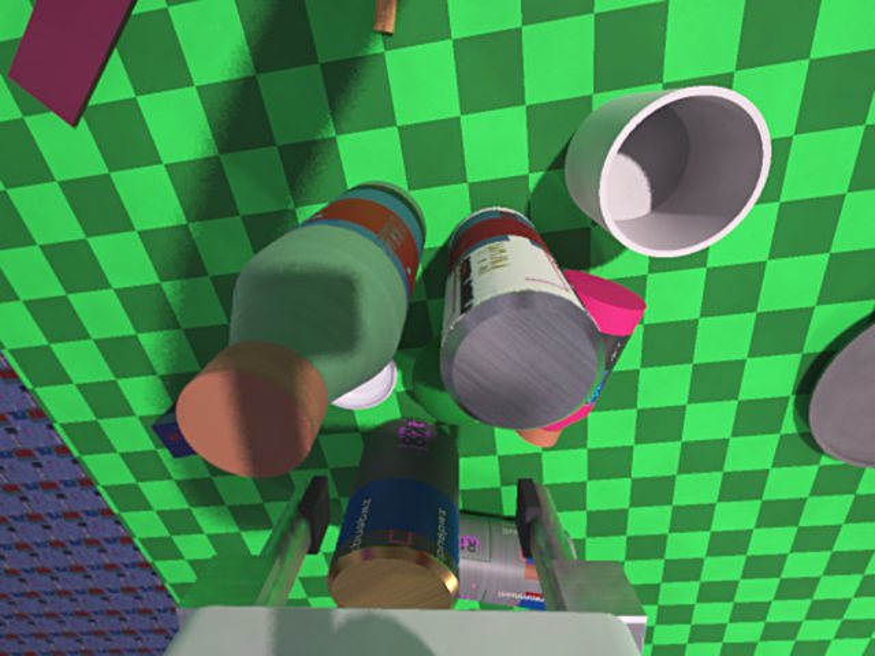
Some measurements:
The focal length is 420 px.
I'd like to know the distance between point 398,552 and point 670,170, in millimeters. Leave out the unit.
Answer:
244
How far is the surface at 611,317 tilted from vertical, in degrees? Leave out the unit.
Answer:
89
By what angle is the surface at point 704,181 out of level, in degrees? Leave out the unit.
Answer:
90
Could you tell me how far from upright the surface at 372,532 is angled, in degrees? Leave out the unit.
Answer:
0
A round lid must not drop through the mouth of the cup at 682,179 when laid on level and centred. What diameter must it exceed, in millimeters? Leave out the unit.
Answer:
59
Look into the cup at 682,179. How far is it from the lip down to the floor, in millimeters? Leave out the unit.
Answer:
59
